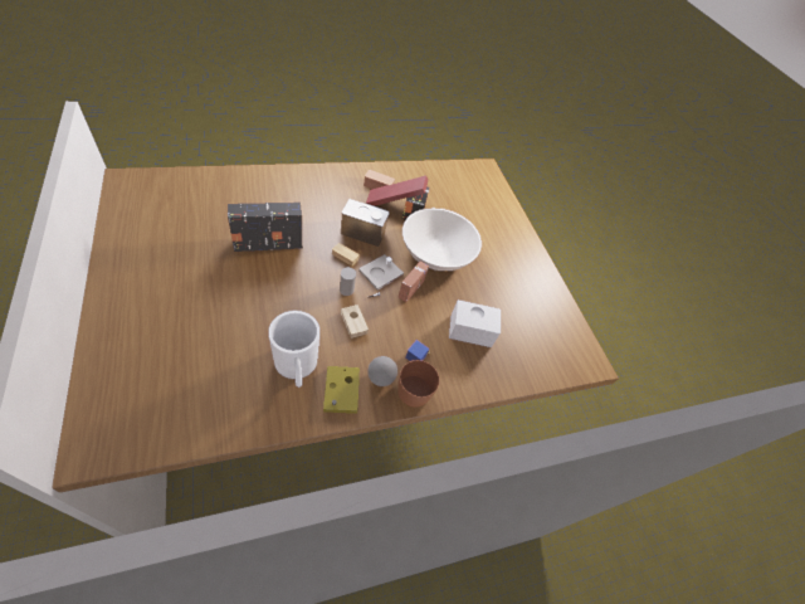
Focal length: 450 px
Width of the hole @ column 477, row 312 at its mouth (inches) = 1.2 inches
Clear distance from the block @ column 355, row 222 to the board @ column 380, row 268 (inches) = 1.3 inches
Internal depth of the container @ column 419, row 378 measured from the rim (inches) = 2.2 inches
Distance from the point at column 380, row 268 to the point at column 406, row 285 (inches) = 4.2 inches
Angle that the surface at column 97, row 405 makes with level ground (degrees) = 0 deg
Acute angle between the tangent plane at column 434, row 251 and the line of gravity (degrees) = 90 deg
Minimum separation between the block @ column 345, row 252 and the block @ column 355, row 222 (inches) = 1.7 inches
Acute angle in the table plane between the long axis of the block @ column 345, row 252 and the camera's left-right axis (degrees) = 31 deg
